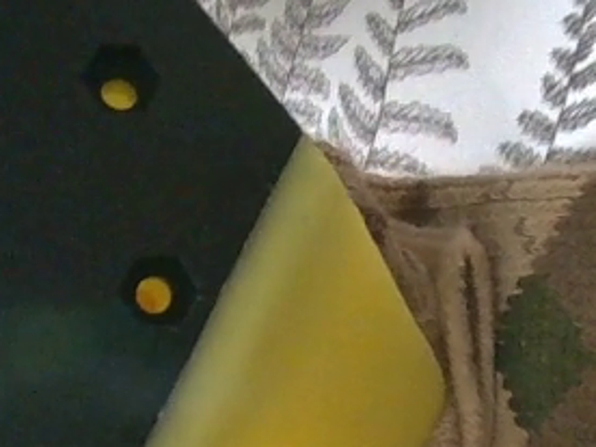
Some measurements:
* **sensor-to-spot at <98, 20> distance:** 0.067 m.
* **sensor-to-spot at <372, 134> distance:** 0.125 m.
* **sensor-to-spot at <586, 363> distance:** 0.088 m.
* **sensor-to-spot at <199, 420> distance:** 0.068 m.
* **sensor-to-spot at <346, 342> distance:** 0.079 m.
